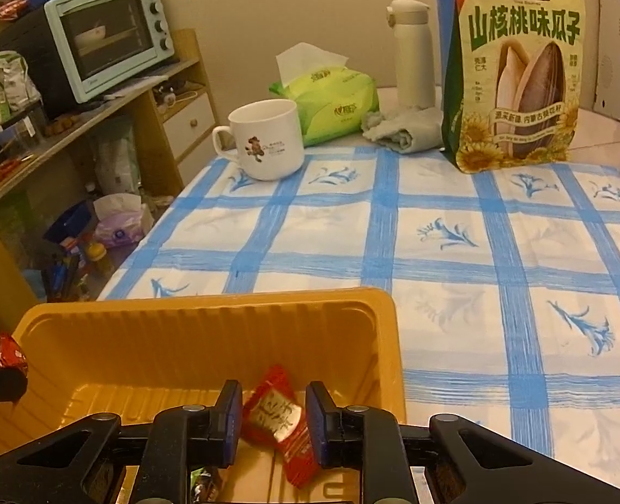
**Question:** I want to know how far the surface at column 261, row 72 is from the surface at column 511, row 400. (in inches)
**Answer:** 48 inches

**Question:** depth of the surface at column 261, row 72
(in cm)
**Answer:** 121 centimeters

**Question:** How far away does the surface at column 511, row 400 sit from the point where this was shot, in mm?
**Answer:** 232 millimeters

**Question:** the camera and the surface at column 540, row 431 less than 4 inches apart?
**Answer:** no

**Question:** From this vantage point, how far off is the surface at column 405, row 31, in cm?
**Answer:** 58 centimeters

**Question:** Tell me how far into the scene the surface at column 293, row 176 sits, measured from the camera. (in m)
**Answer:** 0.50 meters

